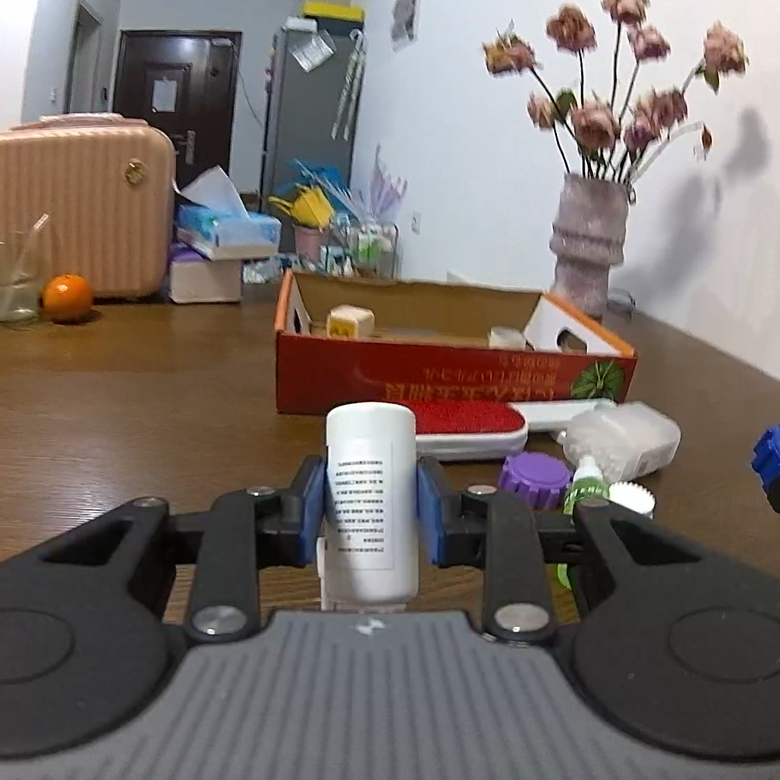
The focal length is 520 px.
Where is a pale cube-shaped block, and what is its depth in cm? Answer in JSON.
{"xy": [350, 321], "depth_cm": 57.1}
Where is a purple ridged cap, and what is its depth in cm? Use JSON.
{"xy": [535, 481], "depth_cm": 33.0}
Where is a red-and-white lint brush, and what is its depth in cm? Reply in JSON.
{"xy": [465, 429], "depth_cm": 36.9}
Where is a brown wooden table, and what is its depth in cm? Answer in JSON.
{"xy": [98, 405], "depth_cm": 38.9}
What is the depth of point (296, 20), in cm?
278.6
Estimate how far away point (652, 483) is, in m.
0.363
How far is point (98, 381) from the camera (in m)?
0.432
